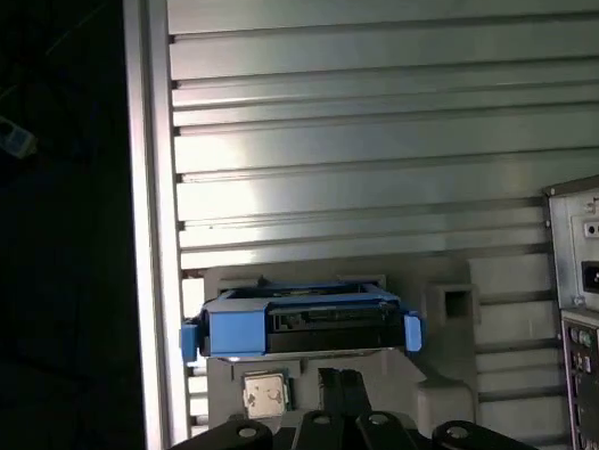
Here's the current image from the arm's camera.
Which sits in front relative to the camera, the disk near [304, 326] or the small square silvery chip near [267, 393]?
(A) the small square silvery chip (B) the disk
B
Which sits in front relative to the camera, the surface at [560, 352] or the grey holder near [445, 393]?
(A) the grey holder near [445, 393] (B) the surface at [560, 352]
A
Which sits in front relative to the camera, the surface at [237, 263] or the surface at [31, 269]?
(A) the surface at [237, 263] (B) the surface at [31, 269]
A
Which sits in front relative to the camera, the surface at [213, 337] or the surface at [98, 316]?
(A) the surface at [213, 337] (B) the surface at [98, 316]
A
